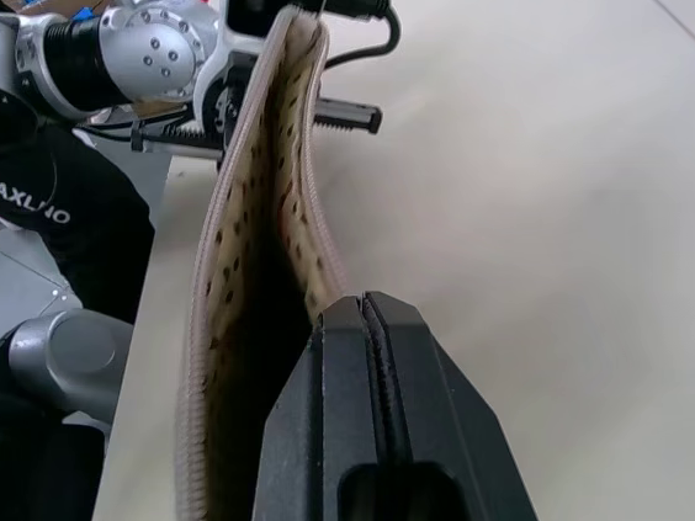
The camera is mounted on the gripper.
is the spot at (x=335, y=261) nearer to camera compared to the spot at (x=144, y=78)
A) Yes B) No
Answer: A) Yes
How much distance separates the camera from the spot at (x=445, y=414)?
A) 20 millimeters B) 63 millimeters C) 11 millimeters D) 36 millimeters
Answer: B) 63 millimeters
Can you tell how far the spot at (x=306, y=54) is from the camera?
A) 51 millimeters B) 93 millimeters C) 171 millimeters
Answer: C) 171 millimeters
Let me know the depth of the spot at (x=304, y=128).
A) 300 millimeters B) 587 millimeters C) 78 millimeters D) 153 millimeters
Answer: D) 153 millimeters
